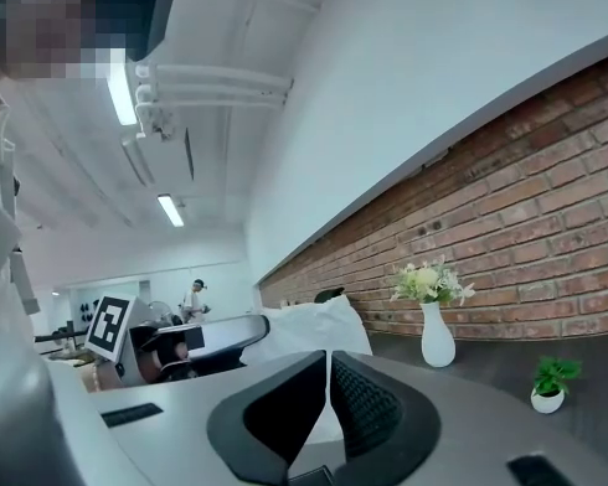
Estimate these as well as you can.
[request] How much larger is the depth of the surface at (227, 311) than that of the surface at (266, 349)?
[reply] 3.60 metres
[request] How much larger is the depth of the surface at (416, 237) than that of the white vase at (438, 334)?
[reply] 0.26 metres
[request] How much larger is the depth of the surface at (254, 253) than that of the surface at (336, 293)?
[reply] 2.40 metres
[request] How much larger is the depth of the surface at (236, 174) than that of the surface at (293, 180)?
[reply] 1.45 metres
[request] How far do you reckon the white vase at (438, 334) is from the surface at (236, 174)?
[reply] 3.26 metres
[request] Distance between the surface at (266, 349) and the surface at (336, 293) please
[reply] 0.88 metres
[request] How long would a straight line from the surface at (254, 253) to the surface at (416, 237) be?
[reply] 3.03 metres
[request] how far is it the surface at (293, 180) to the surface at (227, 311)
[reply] 3.36 metres
